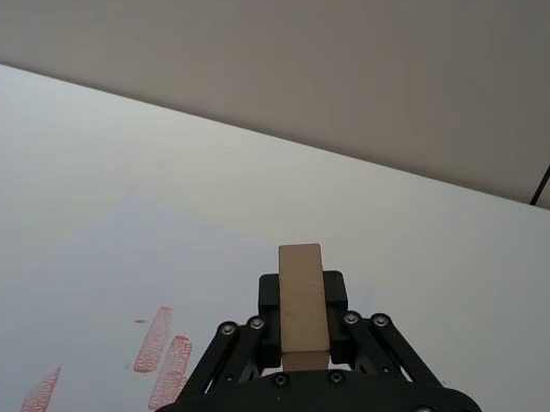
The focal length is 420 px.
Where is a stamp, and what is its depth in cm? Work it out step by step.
Location: (302, 289)
Edges: (280, 308), (325, 306)
Size in the image = sqrt((325 - 280)^2 + (308 - 306)^2) = 45 px
True size ≈ 1.7 cm
Depth = focal length * true size / size in the image = 420 * 1.7 / 45 = 15.9 cm
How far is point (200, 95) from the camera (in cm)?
45.5
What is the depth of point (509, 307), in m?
0.287
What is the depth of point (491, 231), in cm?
35.0
